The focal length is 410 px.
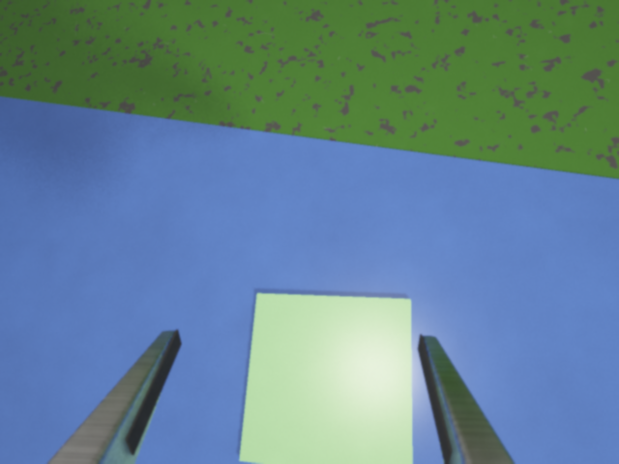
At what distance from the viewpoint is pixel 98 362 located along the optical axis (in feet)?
0.798

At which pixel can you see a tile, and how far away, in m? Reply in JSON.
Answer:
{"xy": [329, 381], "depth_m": 0.214}

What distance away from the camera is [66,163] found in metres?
0.296

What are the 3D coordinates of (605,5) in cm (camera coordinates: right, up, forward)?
(18.8, 14.4, 25.8)

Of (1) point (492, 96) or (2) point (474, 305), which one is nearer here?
(2) point (474, 305)

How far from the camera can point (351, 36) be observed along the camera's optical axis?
28.7 centimetres

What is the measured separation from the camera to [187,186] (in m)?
0.271

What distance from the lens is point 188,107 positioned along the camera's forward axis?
29.3 centimetres

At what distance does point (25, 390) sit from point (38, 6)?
1.063 ft

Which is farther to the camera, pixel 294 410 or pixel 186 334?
pixel 186 334

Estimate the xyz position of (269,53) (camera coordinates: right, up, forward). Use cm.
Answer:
(-2.9, 13.0, 29.5)

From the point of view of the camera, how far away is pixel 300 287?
0.771 feet

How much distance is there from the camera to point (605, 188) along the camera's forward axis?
0.727 feet

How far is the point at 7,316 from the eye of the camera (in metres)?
0.264

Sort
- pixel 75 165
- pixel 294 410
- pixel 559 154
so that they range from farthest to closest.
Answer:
1. pixel 75 165
2. pixel 559 154
3. pixel 294 410

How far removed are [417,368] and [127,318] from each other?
0.173 meters

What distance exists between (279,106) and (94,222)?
0.148m

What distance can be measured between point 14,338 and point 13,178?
0.394ft
